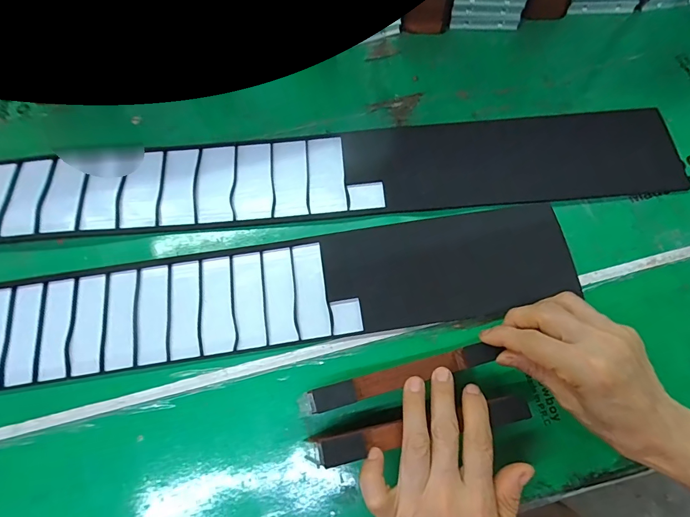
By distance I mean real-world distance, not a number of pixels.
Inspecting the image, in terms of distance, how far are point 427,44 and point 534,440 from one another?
42.4cm

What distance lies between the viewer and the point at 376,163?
0.396 metres

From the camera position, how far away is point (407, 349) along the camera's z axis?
0.338 metres

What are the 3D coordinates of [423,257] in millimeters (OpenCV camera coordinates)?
(72, -1, 356)

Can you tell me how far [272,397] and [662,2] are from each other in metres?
0.618

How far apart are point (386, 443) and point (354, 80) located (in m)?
0.376

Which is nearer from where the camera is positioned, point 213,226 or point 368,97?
point 213,226

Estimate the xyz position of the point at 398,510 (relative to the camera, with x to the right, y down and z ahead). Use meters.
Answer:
(0.032, 0.150, 0.233)

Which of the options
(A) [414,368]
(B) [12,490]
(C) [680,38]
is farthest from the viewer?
(C) [680,38]

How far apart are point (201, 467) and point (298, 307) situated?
147 mm

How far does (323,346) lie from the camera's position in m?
0.340

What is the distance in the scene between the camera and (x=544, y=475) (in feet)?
0.984

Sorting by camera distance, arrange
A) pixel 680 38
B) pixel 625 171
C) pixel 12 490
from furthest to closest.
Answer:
1. pixel 680 38
2. pixel 625 171
3. pixel 12 490

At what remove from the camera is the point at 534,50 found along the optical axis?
461 mm

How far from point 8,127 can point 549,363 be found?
585 millimetres

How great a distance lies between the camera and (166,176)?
0.406m

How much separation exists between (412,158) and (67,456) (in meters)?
0.399

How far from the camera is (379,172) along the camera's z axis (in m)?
0.392

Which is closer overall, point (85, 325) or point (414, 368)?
point (414, 368)

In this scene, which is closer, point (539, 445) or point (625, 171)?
point (539, 445)

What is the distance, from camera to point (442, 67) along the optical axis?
44.0 centimetres

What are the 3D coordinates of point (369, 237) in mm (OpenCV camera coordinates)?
(23, -20, 365)

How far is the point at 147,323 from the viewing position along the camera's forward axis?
353mm
